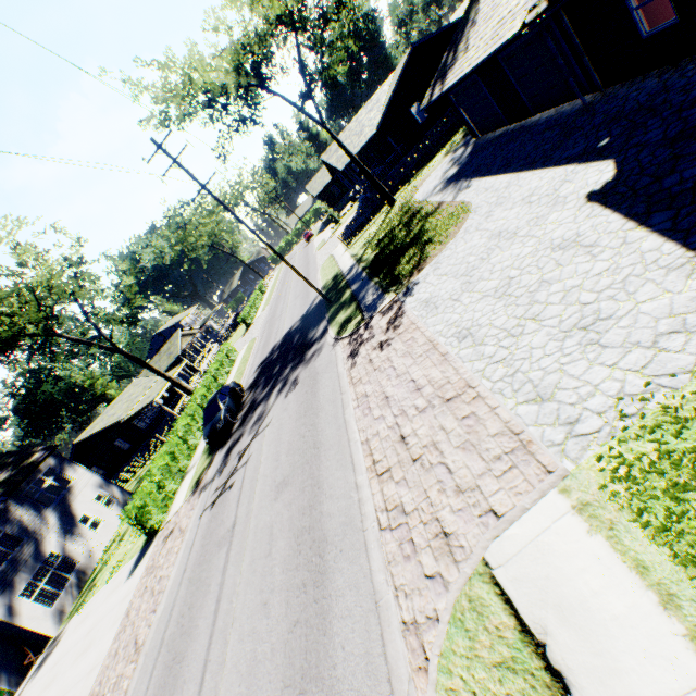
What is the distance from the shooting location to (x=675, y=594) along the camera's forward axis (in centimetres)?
330

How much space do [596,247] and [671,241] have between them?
1368 millimetres

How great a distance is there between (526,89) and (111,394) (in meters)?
75.0

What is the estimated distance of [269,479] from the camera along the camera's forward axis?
11.8 metres

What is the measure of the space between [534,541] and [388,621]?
2605 millimetres

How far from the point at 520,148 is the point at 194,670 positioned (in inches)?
790

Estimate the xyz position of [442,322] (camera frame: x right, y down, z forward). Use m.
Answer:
(2.71, -0.73, 10.01)

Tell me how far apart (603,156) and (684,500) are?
9412 millimetres

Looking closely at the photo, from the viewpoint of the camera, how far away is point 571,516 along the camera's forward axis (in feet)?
14.4

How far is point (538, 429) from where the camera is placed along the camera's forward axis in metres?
5.59

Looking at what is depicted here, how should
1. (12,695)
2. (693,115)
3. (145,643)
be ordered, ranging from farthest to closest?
(12,695), (145,643), (693,115)

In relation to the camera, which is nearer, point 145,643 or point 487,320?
point 487,320

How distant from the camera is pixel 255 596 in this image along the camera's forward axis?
8.21m

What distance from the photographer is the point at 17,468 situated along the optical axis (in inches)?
954

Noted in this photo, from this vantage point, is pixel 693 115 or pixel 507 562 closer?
pixel 507 562

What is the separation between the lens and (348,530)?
7.28 m

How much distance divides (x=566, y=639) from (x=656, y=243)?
644 centimetres

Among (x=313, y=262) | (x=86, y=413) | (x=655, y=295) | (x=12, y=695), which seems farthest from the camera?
(x=86, y=413)

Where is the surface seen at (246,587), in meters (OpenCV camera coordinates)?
(-2.54, 6.00, 8.70)

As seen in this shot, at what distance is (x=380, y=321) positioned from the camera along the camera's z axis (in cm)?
1340

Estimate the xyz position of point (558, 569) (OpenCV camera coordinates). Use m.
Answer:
(2.49, 2.62, 4.12)

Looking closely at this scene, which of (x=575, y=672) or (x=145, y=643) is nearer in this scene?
(x=575, y=672)

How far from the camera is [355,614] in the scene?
5.86 metres
